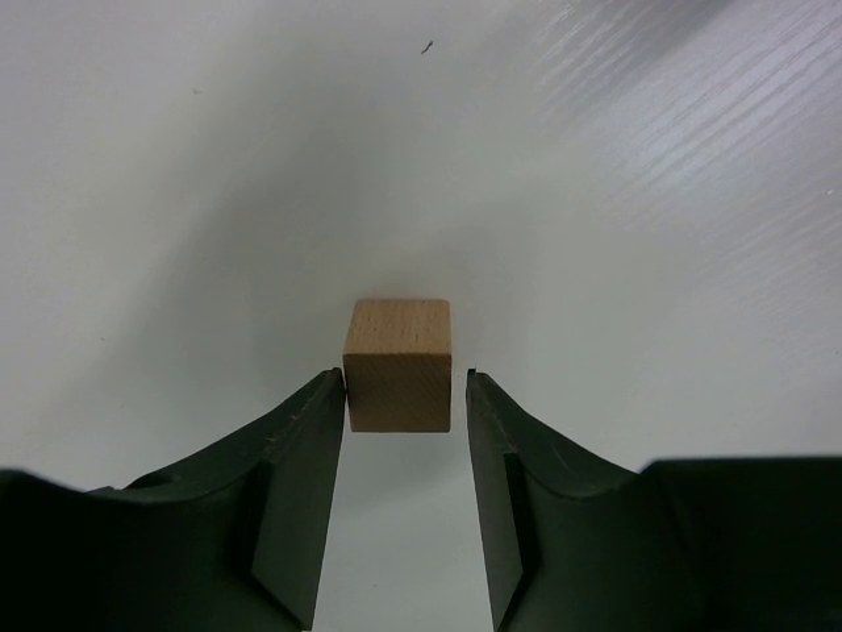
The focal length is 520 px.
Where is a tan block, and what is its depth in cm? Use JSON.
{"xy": [396, 358], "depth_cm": 13.7}
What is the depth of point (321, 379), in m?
0.131
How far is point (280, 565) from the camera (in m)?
0.081
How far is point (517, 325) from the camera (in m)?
0.166
